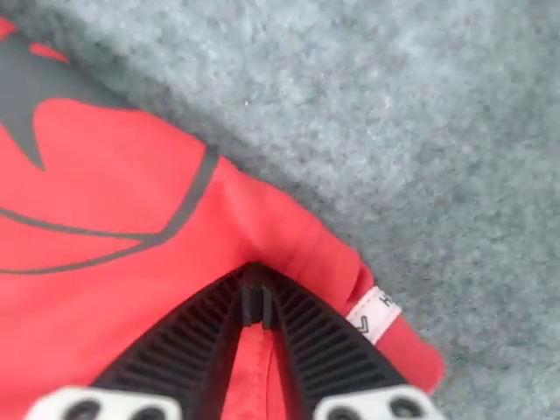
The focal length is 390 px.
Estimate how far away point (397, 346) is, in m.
0.11
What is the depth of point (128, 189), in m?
0.10
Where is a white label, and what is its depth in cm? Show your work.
Location: (375, 313)
Edges: (358, 301), (389, 326)
Apparent size = sqrt((389 - 358)**2 + (326 - 301)**2) = 40 px
True size ~ 1.1 cm
Depth = focal length * true size / apparent size = 390 * 1.1 / 40 = 10.7 cm
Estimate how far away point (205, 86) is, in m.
0.10
